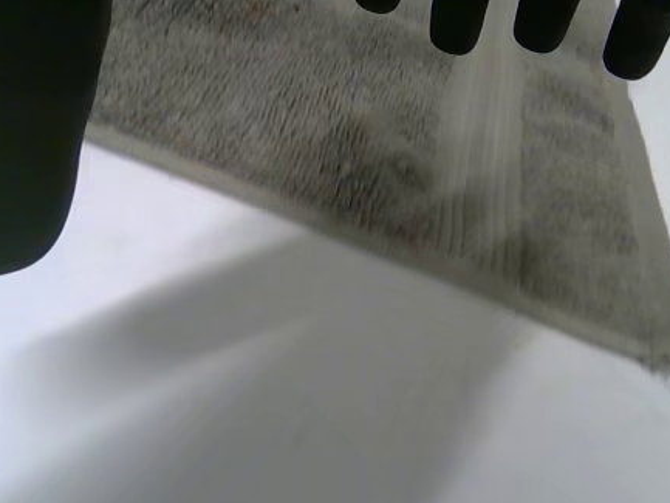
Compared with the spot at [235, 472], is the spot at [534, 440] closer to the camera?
No.
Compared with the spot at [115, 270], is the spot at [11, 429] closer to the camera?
Yes.
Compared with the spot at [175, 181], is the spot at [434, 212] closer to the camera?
No.
